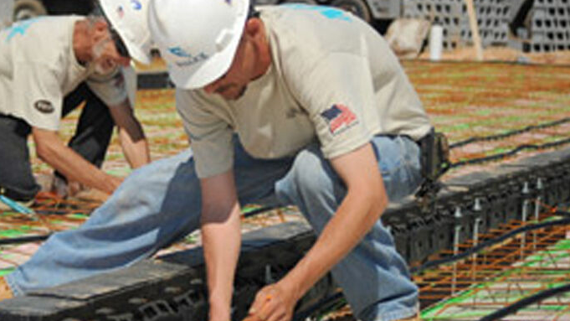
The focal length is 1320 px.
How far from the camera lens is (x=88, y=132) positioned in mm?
5991

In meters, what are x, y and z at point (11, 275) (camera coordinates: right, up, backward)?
(-0.82, -0.34, -3.90)

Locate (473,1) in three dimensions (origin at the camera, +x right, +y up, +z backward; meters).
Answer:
(3.15, 2.67, -22.28)

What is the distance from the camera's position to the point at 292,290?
3.25 metres

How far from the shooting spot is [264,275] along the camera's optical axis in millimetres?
4160

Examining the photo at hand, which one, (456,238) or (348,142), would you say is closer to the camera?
(348,142)

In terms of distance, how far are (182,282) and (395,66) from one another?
885 millimetres

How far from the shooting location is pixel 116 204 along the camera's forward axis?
378cm

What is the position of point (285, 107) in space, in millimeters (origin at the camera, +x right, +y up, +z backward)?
(0, 137, -3434)

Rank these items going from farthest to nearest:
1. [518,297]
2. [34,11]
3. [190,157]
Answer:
[34,11] > [518,297] > [190,157]

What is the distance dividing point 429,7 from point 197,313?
747 inches

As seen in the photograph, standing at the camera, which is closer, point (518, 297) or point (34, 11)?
point (518, 297)

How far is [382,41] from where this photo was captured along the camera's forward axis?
3.55 m

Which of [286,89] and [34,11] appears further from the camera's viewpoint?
[34,11]

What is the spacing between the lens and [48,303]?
3355 millimetres

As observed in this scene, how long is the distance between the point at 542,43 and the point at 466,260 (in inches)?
670

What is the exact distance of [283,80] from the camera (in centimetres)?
333

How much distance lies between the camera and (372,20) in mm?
22651

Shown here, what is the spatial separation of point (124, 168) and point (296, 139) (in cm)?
455

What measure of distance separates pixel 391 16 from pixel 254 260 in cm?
1828

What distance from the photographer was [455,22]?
22.3m

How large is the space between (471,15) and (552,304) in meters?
17.5

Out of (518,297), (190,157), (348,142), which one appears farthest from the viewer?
(518,297)
